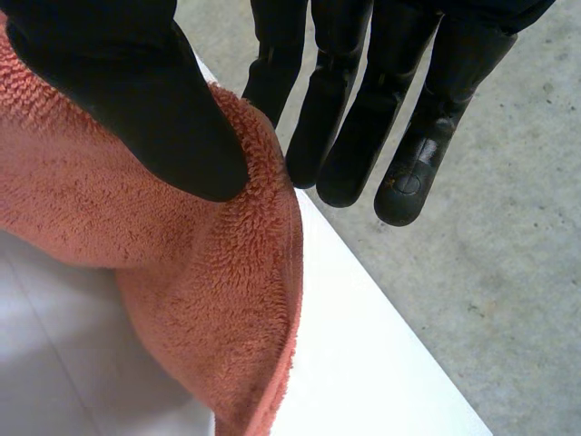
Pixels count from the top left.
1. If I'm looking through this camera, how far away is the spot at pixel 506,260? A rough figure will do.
57 centimetres
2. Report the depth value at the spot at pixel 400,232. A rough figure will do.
63 centimetres
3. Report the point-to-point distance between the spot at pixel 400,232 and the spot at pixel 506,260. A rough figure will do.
17 centimetres
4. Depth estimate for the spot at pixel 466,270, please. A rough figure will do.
59 centimetres
